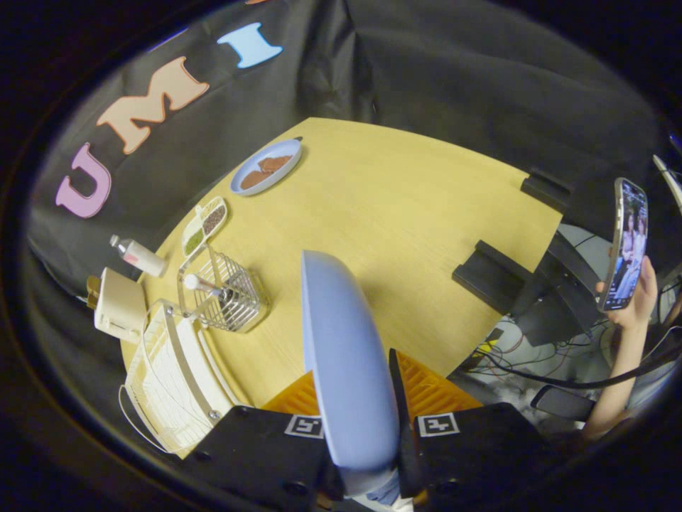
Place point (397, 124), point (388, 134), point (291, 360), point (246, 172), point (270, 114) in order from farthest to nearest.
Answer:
point (397, 124) → point (270, 114) → point (246, 172) → point (388, 134) → point (291, 360)

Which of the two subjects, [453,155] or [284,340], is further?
[453,155]

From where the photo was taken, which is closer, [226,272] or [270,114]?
[226,272]

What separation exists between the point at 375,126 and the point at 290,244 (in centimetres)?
42.7

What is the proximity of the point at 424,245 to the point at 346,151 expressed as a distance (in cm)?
34.6

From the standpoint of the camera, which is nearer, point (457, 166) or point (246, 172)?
point (457, 166)

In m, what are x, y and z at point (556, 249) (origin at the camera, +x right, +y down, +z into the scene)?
(0.512, -0.027, 0.378)

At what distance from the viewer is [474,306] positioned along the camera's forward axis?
212mm

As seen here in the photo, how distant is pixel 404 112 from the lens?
81.0 cm

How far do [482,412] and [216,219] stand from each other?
597 millimetres

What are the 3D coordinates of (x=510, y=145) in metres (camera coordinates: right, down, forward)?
(0.566, -0.459, 0.558)

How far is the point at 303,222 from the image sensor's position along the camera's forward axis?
40.4 centimetres

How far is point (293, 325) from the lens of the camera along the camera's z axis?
30.7 cm

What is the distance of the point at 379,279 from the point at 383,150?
0.335 meters

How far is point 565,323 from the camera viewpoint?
354 mm

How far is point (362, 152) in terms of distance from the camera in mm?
466

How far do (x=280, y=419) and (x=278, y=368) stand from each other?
25.2 cm

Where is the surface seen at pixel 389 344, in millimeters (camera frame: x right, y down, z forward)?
(52, 112, 236)

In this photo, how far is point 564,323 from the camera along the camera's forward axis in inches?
14.09

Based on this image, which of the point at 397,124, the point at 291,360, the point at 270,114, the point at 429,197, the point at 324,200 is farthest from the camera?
the point at 397,124

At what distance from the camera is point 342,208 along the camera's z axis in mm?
389

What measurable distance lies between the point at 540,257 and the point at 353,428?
10.93 inches

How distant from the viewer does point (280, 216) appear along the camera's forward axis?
435 millimetres
